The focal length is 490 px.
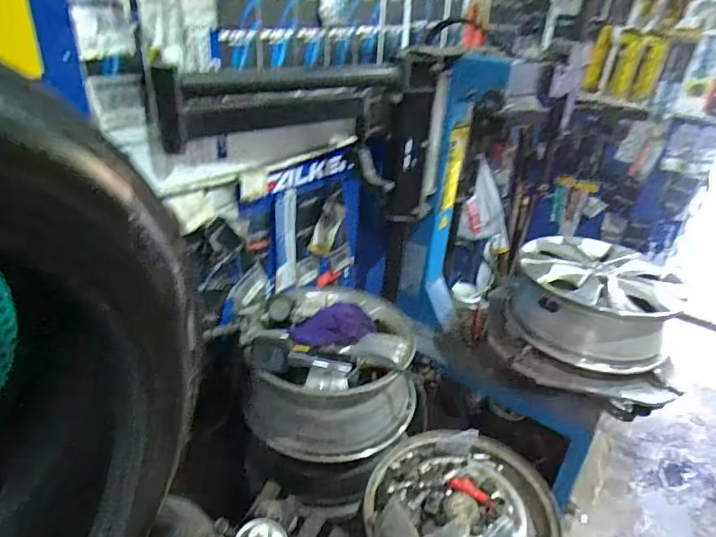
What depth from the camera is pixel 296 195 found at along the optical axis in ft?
4.17

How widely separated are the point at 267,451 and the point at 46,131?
37.36 inches

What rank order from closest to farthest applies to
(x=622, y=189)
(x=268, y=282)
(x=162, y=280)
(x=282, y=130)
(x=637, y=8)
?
1. (x=162, y=280)
2. (x=282, y=130)
3. (x=268, y=282)
4. (x=637, y=8)
5. (x=622, y=189)

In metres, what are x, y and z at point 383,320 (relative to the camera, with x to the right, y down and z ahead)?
(0.066, 0.135, 1.257)

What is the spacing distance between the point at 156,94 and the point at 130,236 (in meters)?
0.53

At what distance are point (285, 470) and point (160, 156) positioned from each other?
0.75 m

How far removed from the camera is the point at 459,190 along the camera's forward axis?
1660mm

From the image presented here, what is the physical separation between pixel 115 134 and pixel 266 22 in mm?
399

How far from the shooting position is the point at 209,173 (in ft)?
3.32

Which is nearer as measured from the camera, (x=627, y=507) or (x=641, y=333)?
(x=641, y=333)

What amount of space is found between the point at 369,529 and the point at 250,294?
66.0cm

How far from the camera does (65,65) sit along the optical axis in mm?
678

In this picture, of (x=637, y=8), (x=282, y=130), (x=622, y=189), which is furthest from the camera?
(x=622, y=189)

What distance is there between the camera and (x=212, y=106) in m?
0.96

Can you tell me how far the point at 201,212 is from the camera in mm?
1026

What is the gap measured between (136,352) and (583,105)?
2.25 meters

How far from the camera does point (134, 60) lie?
830mm

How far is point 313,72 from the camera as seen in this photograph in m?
1.16

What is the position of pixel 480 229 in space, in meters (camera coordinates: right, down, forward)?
(0.510, -0.163, 2.023)

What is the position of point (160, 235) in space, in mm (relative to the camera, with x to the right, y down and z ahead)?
(-201, -34, 496)

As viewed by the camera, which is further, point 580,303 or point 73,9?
point 580,303

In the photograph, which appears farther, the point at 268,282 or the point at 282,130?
the point at 268,282

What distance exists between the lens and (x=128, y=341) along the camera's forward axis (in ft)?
1.66
